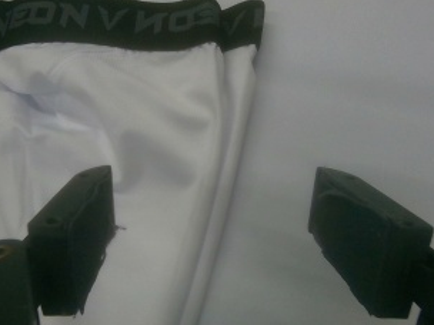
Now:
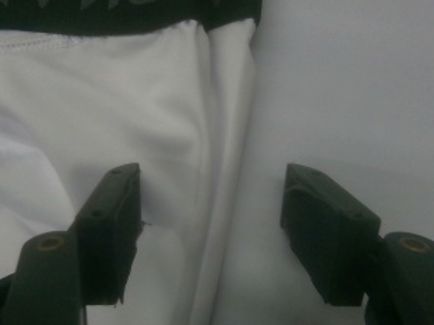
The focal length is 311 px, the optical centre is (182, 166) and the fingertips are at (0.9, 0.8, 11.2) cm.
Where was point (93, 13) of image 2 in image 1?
[143, 35]
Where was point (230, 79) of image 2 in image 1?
[237, 85]
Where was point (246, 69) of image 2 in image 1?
[249, 79]
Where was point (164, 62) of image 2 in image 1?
[192, 69]
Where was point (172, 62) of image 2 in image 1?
[197, 70]
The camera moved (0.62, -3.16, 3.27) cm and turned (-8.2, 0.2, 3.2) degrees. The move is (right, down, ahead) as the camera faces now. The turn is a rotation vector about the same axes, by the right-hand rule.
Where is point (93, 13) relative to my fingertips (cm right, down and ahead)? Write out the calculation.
Match in image 1: (143, 35)
Lens distortion: small
With the camera's turn undone = (143, 35) rotated by (8.2, -0.2, -3.2) degrees = (130, -19)
Parallax in x = 130 − 93 = 37 px
Pixels from centre = 130 − 182 = -52 px
Depth = (focal length × move right − pixels from centre × move ahead) ÷ parallax = (311 × 0.62 − (-52) × 3.27) ÷ 37 = (192.82 − (-170.04)) ÷ 37 = 362.86 ÷ 37 = 9.8 cm
Right of the camera = (x − centre x) × depth ÷ focal length = (93 − 182) × 9.8 ÷ 311 = -2.8 cm
Down from the camera = (y − centre y) × depth ÷ focal length = (13 − 166) × 9.8 ÷ 311 = -4.8 cm
Offset = (right, down, depth) − fingertips = (-2.8, -4.8, 9.8) − (0.9, 0.8, 11.2) = (-3.7, -5.6, -1.4) cm
Would the fingertips close on that exact spot? no
